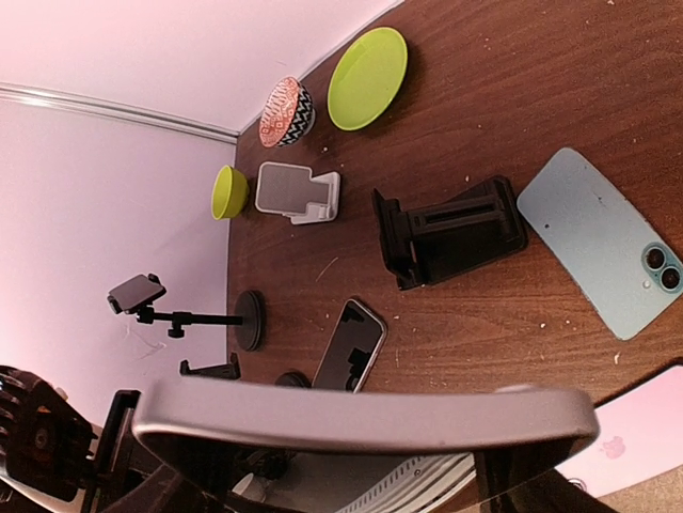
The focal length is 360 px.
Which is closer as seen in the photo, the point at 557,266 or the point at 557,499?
the point at 557,499

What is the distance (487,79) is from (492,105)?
1.23 inches

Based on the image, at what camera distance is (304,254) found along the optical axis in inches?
20.77

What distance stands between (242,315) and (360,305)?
0.30 meters

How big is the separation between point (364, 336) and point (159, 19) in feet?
1.89

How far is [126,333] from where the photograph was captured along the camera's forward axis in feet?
2.12

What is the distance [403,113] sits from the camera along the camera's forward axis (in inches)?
15.66

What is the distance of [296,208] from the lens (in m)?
0.46

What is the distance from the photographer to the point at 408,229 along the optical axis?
10.96 inches

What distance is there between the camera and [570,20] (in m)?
0.24

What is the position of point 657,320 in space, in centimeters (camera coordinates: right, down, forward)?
(21.6, 4.6, 18.3)

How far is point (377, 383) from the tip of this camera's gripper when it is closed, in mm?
311

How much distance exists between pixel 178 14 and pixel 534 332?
636 mm

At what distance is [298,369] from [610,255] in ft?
1.41

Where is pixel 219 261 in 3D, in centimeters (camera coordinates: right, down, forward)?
(-29.4, 1.7, 80.3)

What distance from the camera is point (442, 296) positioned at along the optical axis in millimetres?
336

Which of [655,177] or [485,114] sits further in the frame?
[485,114]

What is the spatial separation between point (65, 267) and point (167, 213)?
0.26 metres

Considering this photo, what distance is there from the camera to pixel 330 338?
459 millimetres

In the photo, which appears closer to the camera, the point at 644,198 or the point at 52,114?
the point at 644,198

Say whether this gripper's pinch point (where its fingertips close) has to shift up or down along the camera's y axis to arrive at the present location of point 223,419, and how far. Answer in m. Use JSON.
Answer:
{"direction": "up", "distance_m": 0.031}

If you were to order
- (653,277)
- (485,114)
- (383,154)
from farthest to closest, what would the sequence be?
1. (383,154)
2. (485,114)
3. (653,277)

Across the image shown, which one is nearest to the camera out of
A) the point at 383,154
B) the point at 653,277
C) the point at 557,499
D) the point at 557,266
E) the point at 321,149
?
the point at 557,499

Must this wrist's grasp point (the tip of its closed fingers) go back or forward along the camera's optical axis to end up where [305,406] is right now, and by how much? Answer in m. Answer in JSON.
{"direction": "back", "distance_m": 0.044}

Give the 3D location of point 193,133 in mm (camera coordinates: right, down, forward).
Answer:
(-372, -294, 796)

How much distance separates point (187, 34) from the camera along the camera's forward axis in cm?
49.6

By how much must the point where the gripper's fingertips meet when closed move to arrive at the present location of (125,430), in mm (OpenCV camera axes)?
(-108, 30, 45)
